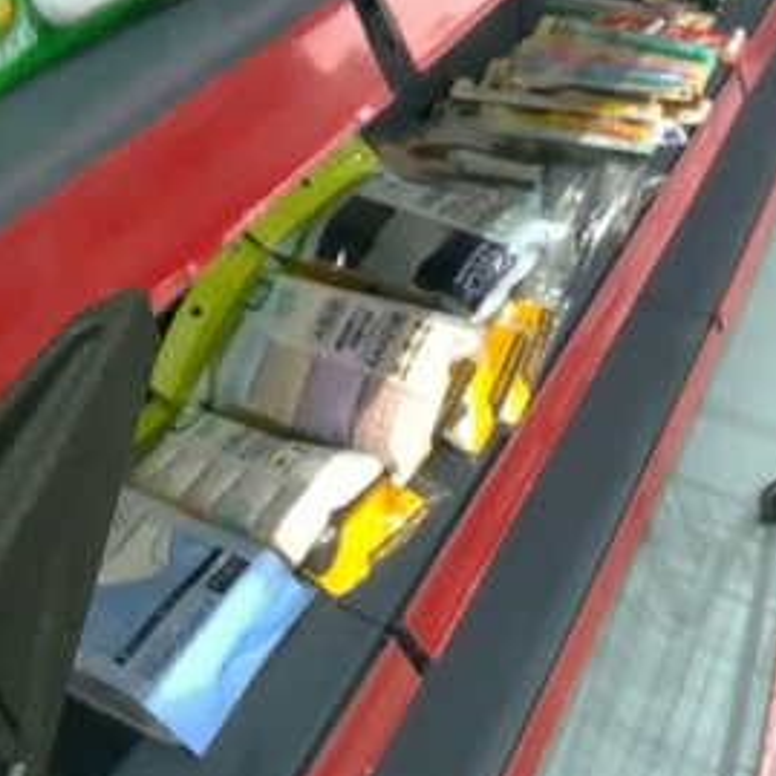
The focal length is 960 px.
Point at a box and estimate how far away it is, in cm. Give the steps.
Location: (200, 595)
Edges: (135, 725), (221, 533)
Span in pixels = √((221 - 135)² + (725 - 533)²) = 210 px
True span ≈ 12.4 cm
Distance from the camera = focal length × true span / span in pixels = 960 × 12.4 / 210 = 56.7 cm
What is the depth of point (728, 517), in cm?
127.1
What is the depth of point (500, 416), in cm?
73.6
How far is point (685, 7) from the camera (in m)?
1.268
